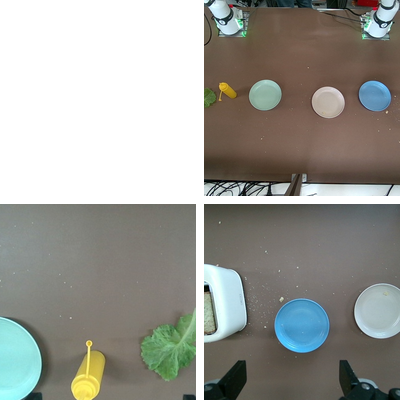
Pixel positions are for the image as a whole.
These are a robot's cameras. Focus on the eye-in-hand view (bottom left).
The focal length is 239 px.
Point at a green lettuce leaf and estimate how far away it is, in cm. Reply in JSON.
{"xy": [172, 346], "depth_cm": 51.9}
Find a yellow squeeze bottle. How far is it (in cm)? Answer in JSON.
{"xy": [89, 376], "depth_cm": 40.2}
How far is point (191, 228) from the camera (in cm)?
50.2
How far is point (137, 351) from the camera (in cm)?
53.7
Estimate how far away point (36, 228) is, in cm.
49.3
